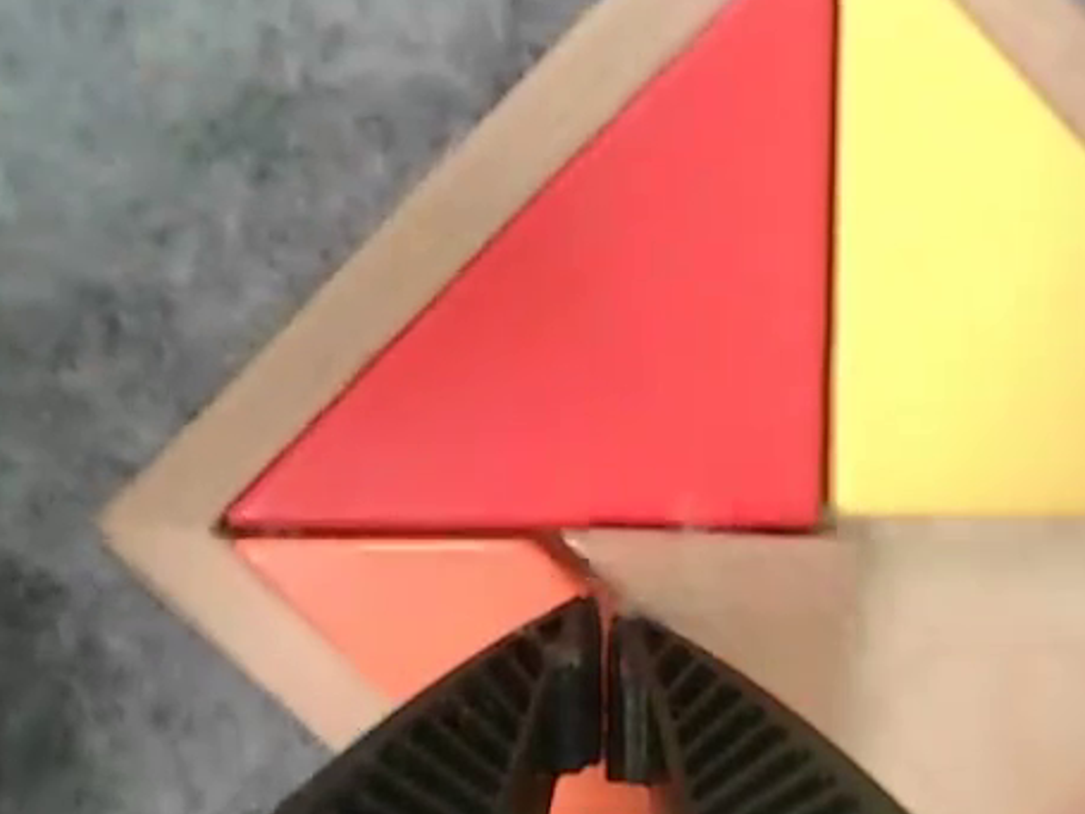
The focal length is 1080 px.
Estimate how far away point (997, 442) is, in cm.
12.7
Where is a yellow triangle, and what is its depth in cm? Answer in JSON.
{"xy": [1038, 361], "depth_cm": 12.6}
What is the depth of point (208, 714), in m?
0.137
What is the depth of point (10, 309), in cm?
12.7
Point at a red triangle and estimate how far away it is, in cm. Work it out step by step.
Position in the image: (621, 366)
Opposite edges: (522, 212), (819, 510)
Size in the image = sqrt((819 - 522)^2 + (510 - 212)^2) = 421 px
Physical size: about 4.8 cm
Depth = focal length * physical size / size in the image = 1080 * 4.8 / 421 = 12.3 cm
